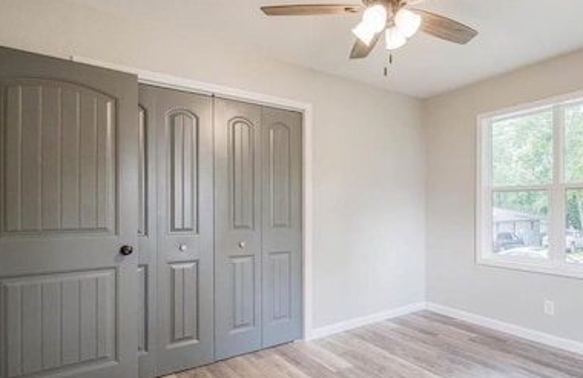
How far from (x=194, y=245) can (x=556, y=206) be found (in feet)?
10.1

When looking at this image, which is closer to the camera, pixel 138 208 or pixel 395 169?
pixel 138 208

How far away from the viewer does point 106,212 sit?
2.57 meters

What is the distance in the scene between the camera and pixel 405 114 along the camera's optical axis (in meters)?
4.12

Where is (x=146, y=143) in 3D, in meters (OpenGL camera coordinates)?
(-0.96, 0.30, -2.84)

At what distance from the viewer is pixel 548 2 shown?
215 centimetres

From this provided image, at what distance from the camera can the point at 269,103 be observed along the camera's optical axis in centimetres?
331

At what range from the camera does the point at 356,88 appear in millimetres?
3786

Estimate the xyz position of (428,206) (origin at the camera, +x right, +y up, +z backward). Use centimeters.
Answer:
(166, -21, -415)

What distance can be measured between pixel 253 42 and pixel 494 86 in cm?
231

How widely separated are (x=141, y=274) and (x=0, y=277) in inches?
28.4

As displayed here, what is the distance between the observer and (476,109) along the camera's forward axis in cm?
361

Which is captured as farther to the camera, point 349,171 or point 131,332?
point 349,171

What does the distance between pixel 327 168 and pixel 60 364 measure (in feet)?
7.87

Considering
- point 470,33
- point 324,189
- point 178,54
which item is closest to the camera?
point 470,33

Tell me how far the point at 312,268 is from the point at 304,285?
0.55 feet

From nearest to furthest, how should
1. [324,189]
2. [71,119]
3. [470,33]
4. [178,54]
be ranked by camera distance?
1. [470,33]
2. [71,119]
3. [178,54]
4. [324,189]

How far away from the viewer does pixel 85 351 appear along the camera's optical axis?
8.08 feet

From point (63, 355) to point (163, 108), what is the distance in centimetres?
169

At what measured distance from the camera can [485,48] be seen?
284 centimetres

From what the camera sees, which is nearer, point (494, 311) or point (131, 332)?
point (131, 332)

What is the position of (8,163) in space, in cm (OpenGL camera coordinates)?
(-150, 12, -237)

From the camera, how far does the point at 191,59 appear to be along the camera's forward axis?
3030 mm
